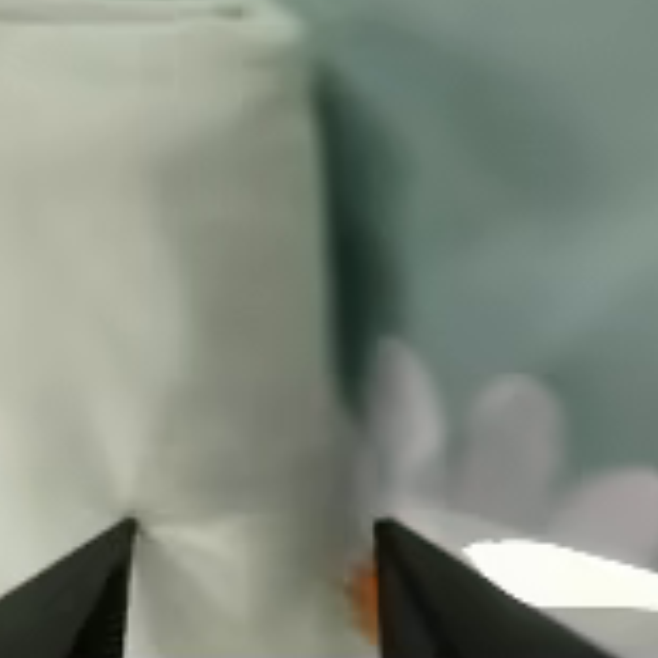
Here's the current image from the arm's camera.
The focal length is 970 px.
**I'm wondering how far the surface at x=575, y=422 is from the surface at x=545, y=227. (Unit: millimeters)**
roughly 30 millimeters

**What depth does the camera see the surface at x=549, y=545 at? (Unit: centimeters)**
I'd say 15.8 centimeters.

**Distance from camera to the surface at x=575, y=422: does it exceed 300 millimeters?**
no

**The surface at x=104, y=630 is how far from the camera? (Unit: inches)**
Approximately 6.3 inches.

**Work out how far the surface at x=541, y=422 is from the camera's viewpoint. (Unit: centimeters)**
Somewhere near 14.7 centimeters.

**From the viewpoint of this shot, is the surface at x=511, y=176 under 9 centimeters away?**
no

